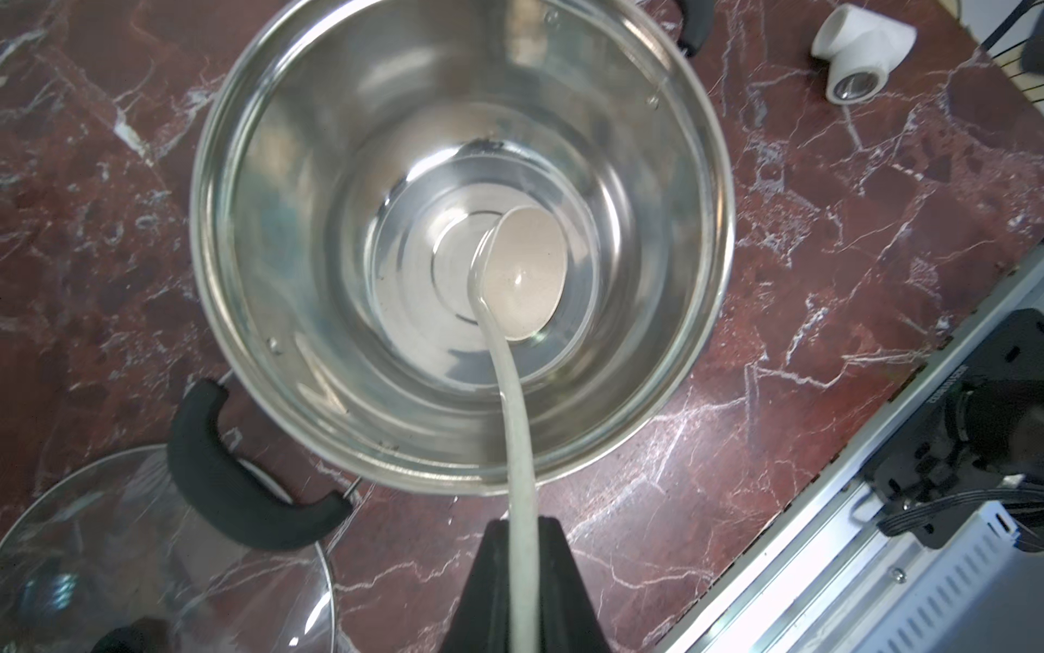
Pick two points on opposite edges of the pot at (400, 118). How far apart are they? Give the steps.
Actual span ≈ 25.5 cm
Edges: (192, 247), (732, 247)
Span in pixels = 732 - 192 = 540 px
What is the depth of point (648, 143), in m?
0.216
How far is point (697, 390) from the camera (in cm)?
29.2
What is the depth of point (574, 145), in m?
0.259
